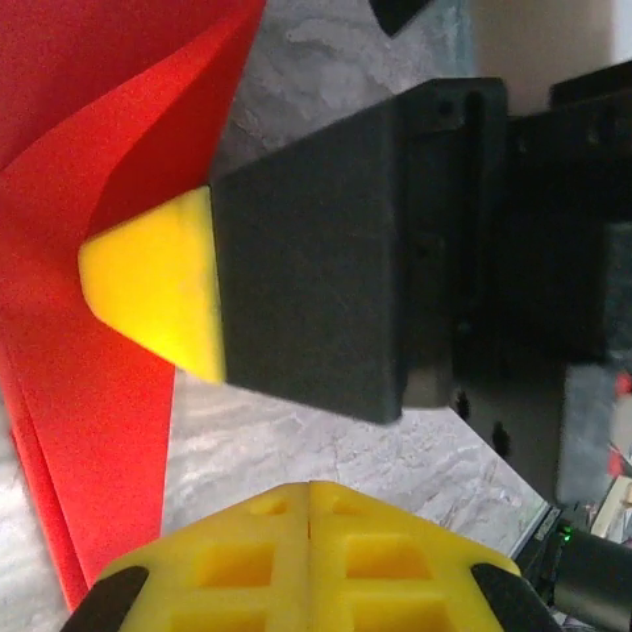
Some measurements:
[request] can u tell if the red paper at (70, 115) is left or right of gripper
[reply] Left.
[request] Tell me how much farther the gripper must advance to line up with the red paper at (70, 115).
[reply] Approximately 1.8 inches.
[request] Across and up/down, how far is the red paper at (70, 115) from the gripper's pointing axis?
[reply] Left by 1.9 inches and up by 2.5 inches.
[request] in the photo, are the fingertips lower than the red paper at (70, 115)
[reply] Yes.
